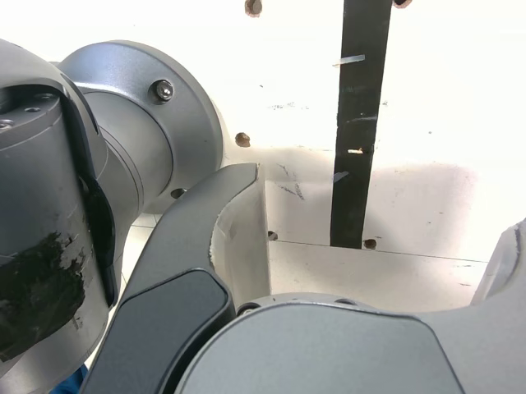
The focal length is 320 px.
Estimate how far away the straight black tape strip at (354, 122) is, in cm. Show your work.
Physical size ≈ 2.0 cm
Endpoints: (337, 121), (376, 124)
Size in pixels = √((376 − 337)² + (124 − 121)²) = 39 px
Distance from the camera = focal length × physical size ÷ size in pixels = 320 × 2.0 ÷ 39 = 16.4 cm
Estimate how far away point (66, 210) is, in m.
0.099
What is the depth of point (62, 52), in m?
0.182
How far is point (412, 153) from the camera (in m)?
0.170
